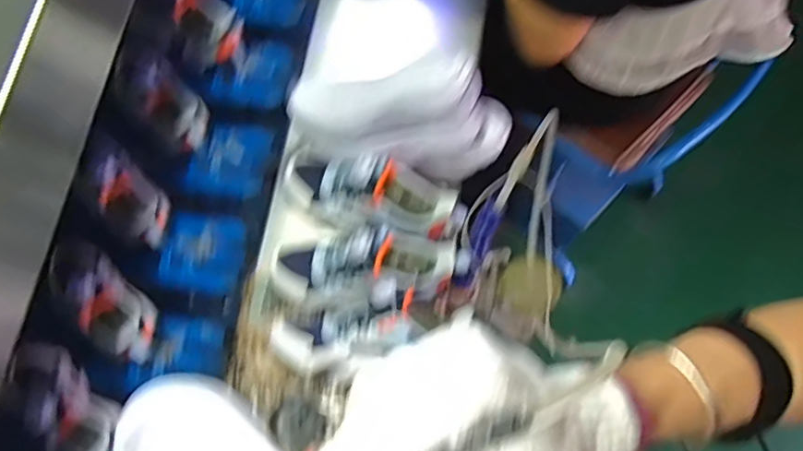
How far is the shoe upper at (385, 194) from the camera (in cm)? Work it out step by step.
Endpoints: (283, 184), (464, 208)
Actual size ≈ 21.2 cm
Size in the image = √((464 − 283)² + (208 − 184)²) = 183 px
Focal length ≈ 560 px
Distance from the camera = focal length × actual size ÷ size in the image = 560 × 21.2 ÷ 183 = 64.9 cm
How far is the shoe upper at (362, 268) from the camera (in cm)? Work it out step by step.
Endpoints: (270, 270), (455, 256)
Actual size ≈ 20.8 cm
Size in the image = √((455 − 270)² + (270 − 256)²) = 186 px
Distance from the camera = focal length × actual size ÷ size in the image = 560 × 20.8 ÷ 186 = 62.6 cm
